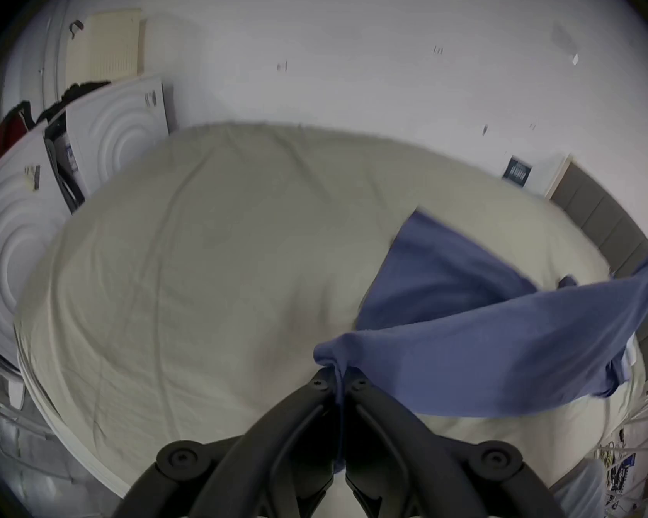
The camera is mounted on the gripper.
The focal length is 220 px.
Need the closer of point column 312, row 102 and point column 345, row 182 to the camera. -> point column 345, row 182
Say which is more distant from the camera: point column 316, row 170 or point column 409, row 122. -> point column 409, row 122
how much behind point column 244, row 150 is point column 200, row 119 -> 21.9 centimetres
